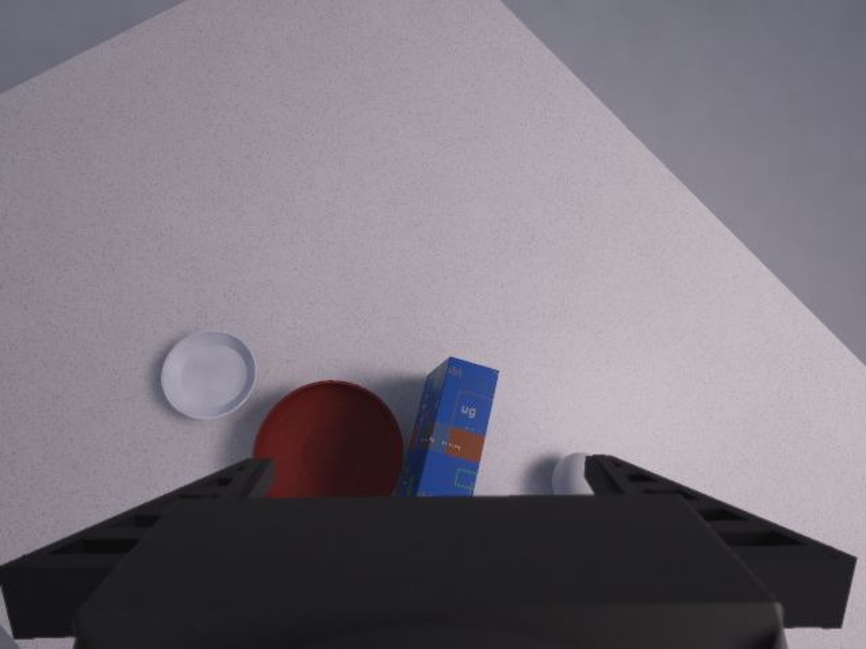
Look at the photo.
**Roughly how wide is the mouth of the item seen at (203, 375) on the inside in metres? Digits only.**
0.075

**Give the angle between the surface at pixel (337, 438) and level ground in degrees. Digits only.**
0

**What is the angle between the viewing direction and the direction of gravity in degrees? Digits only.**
18

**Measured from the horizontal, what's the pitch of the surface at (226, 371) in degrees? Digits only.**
0

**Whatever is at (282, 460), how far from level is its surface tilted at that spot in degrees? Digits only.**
30

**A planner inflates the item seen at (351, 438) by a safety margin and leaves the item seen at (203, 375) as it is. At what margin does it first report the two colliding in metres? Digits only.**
0.029

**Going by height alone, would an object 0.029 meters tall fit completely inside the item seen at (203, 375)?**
No

